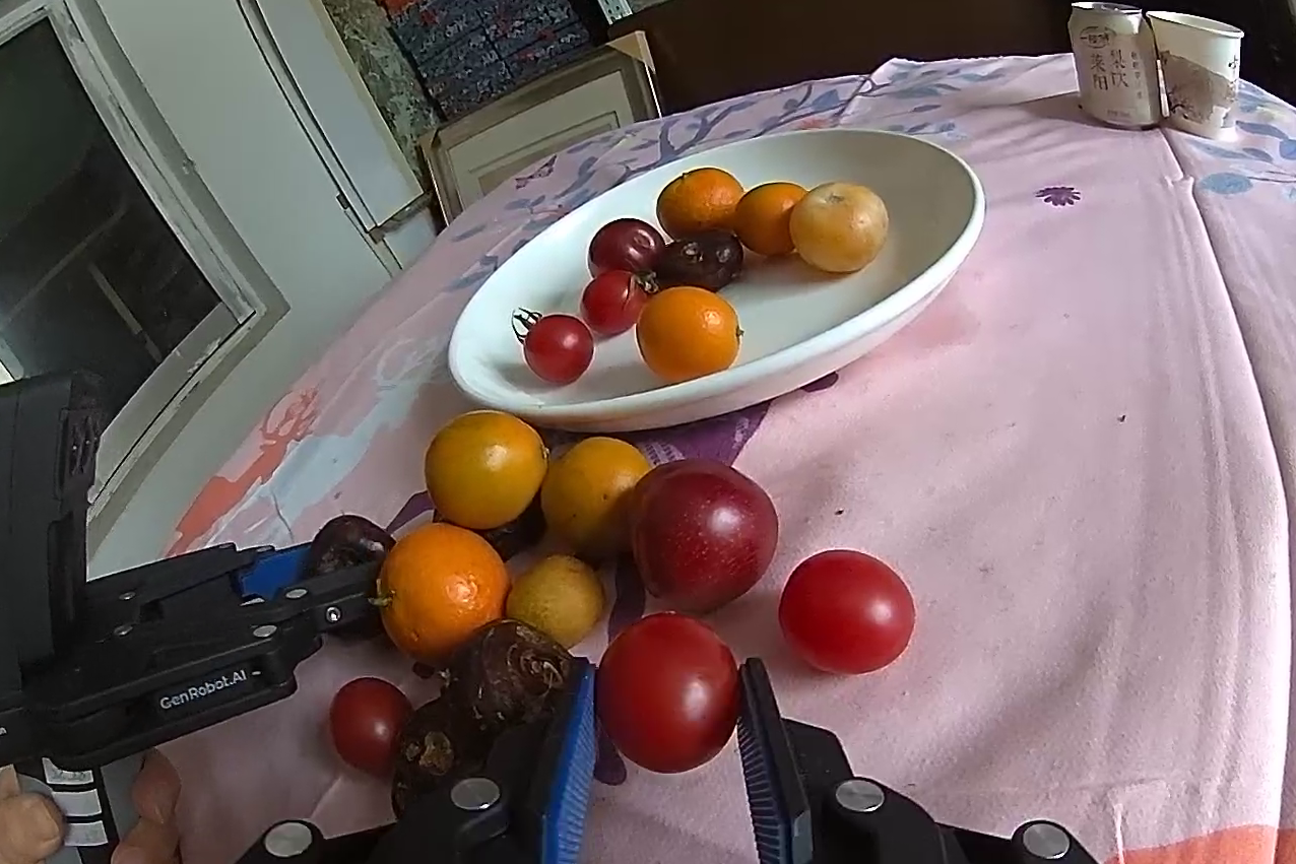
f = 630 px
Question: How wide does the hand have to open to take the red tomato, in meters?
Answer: approximately 0.026 m

